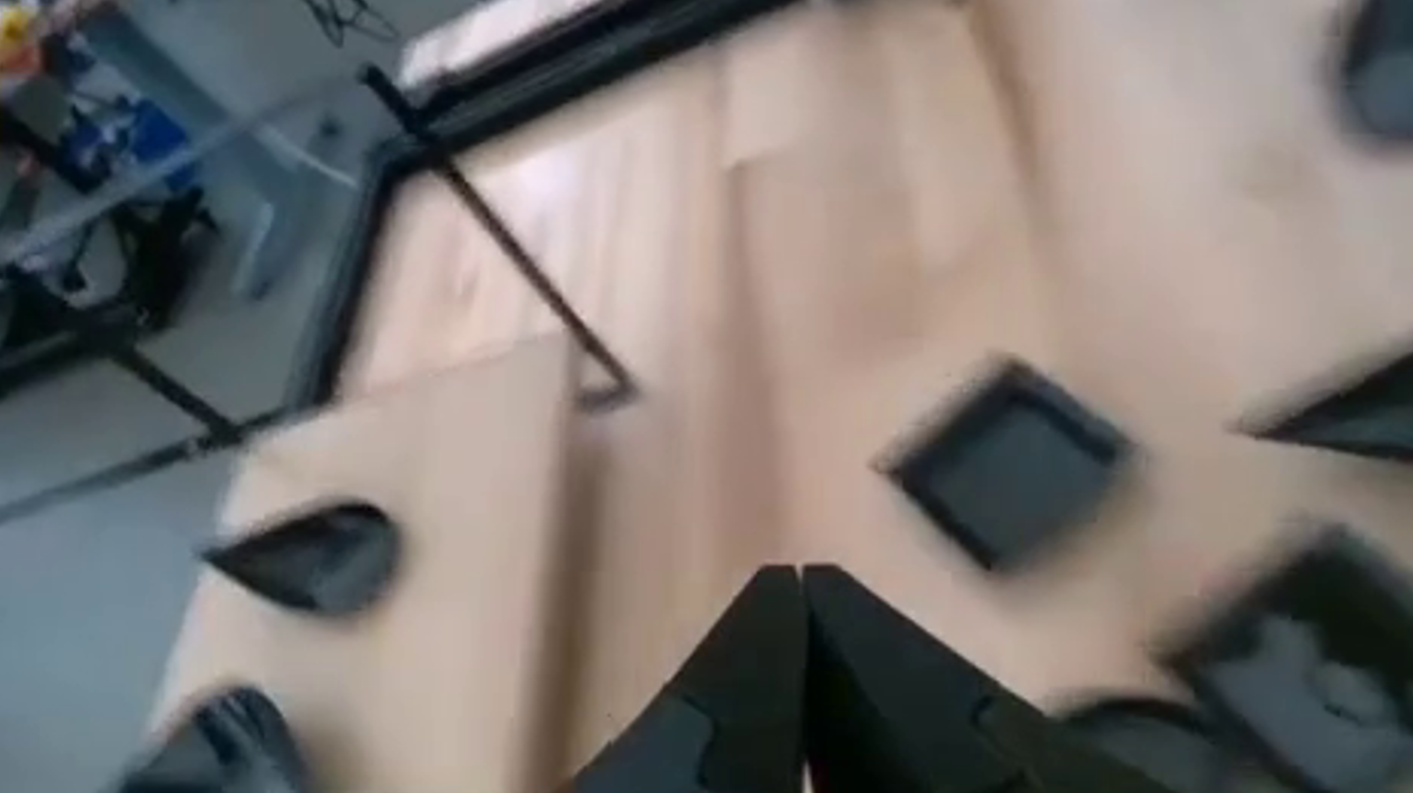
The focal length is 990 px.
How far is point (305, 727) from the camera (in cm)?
36.7
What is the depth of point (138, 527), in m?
2.259
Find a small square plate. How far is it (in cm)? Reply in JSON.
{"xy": [1007, 469], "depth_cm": 33.1}
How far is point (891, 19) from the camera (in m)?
0.508
